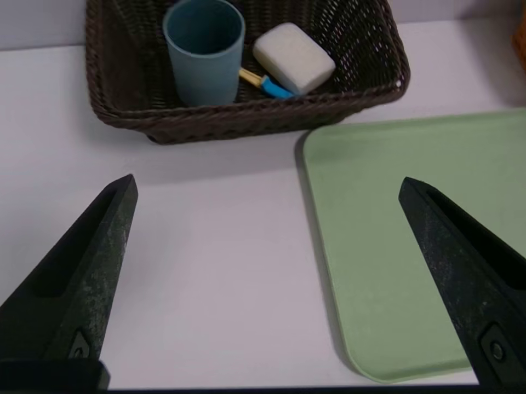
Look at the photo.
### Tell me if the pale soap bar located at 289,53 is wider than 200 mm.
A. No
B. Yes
A

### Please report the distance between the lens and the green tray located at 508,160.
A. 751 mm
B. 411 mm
B

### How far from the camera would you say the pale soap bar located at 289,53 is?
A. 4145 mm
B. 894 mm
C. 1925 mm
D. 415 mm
D

